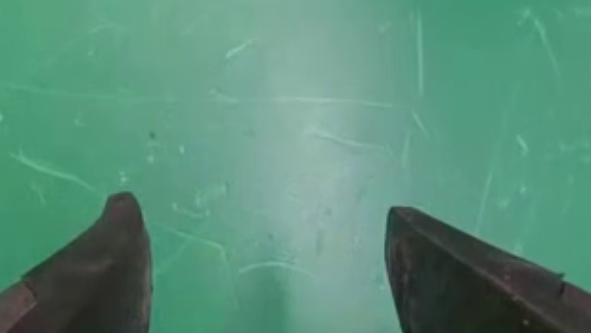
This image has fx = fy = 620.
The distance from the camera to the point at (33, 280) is 7.2 cm.
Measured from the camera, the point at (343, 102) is 17.3 cm away.
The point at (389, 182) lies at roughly 17.1 cm from the camera.
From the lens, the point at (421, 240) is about 9.7 cm away.
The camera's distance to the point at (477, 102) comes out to 18.1 cm.
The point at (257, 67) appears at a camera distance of 17.0 cm.
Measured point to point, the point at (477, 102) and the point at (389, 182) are 3.6 cm apart.
